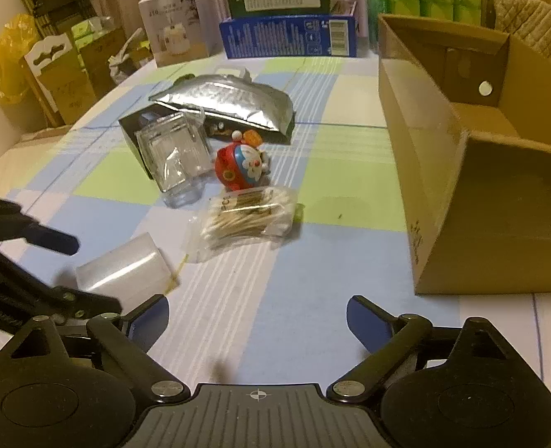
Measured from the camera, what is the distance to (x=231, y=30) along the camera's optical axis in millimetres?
529

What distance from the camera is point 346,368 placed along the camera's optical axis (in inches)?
6.71

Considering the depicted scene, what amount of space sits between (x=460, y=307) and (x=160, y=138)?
0.300m

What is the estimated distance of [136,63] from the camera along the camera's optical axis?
1.037 m

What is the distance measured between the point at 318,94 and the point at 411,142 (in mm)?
246

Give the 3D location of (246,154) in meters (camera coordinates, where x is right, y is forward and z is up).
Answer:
(-0.025, 0.266, 0.061)

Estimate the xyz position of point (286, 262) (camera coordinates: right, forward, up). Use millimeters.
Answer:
(8, 231, -29)

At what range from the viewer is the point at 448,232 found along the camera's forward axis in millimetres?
149

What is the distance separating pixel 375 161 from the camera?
0.999ft

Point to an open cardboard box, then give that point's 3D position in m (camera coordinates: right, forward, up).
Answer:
(507,170), at (0.108, 0.113, 0.025)

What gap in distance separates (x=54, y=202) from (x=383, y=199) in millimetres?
387

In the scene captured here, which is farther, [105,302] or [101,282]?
[101,282]

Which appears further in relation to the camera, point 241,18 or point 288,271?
point 241,18

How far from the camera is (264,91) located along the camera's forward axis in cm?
35.8

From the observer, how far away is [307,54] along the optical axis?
1.764 ft

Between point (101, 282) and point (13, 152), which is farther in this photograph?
point (13, 152)

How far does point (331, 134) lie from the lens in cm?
34.6

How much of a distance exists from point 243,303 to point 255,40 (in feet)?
1.744
